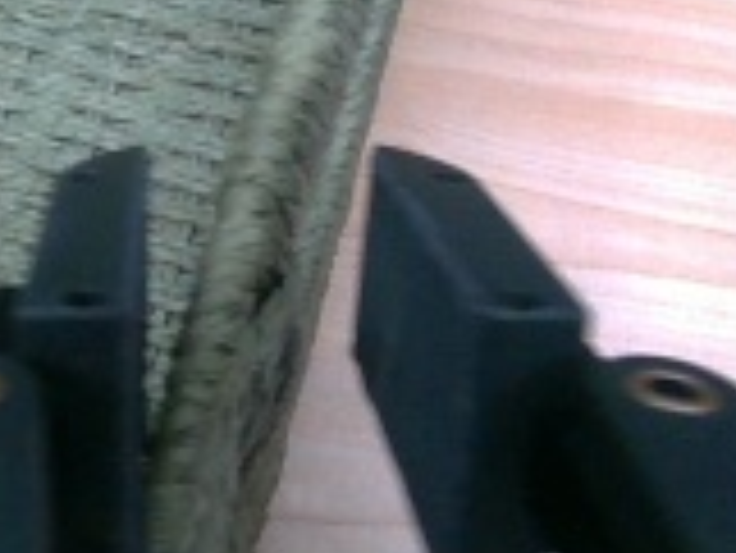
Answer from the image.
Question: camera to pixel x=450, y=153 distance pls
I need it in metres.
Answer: 0.245 metres.

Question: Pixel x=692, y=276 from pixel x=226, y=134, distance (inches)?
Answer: 4.2 inches.

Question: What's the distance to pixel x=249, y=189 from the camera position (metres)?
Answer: 0.086 metres.

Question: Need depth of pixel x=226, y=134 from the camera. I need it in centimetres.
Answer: 23.3 centimetres.

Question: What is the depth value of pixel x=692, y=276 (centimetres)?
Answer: 23.7 centimetres.

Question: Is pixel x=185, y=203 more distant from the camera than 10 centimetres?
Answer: Yes.

